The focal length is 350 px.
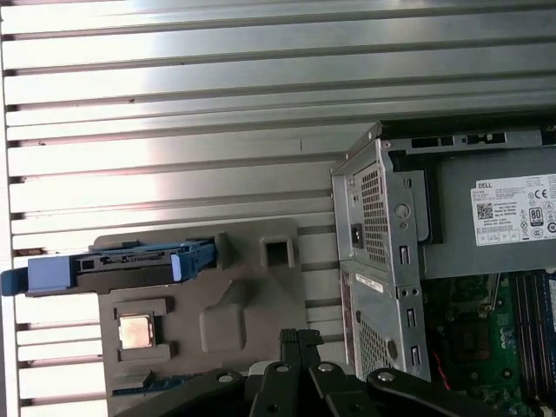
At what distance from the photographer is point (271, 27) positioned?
15.34 inches

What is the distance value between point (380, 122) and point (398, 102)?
0.682 ft

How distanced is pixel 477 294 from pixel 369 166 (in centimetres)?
18.9

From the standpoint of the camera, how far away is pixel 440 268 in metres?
0.222

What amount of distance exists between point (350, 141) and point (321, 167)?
0.144 feet

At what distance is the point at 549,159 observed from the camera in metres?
0.226

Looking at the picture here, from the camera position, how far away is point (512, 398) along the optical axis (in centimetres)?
35.9

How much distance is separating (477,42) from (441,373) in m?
0.372

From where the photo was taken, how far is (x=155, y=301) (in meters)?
0.355

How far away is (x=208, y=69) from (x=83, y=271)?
0.264 metres

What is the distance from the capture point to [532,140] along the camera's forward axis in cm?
21.7

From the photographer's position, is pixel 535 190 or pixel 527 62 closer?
pixel 535 190

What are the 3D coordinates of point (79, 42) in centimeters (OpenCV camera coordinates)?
(-22.1, -19.2, 38.3)

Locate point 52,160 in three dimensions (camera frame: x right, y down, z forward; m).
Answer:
(-0.247, -0.058, 0.378)

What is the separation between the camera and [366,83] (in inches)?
15.35

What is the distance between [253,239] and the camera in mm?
372

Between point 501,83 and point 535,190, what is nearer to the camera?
point 535,190

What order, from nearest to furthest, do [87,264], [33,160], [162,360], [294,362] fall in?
1. [294,362]
2. [87,264]
3. [162,360]
4. [33,160]

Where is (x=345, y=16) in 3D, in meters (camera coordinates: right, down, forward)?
(0.080, -0.225, 0.392)

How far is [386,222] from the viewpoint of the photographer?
213mm

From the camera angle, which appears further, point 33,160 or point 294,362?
point 33,160

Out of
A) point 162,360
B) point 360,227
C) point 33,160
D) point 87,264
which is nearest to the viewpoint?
point 87,264

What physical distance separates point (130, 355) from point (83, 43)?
345 mm
